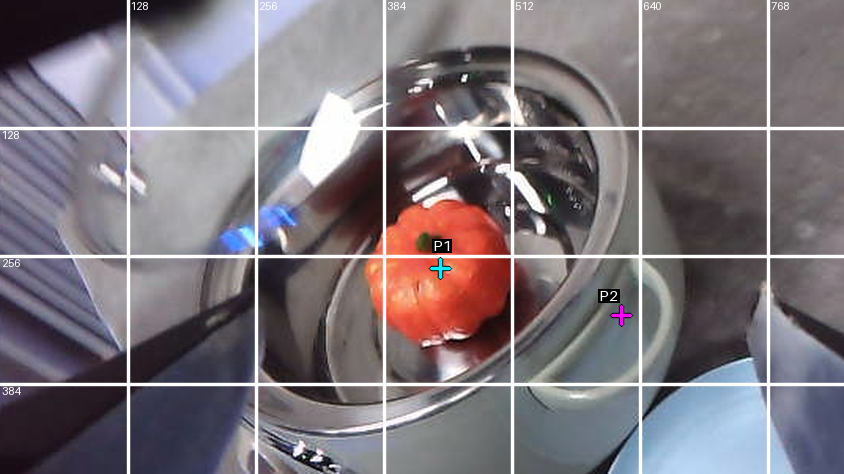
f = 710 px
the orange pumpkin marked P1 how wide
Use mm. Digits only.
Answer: 80
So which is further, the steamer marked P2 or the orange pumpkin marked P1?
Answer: orange pumpkin
